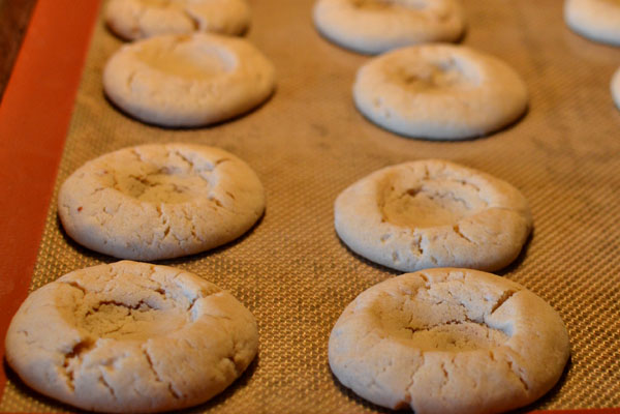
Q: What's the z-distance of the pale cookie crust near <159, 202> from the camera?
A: The depth is 29.3 cm.
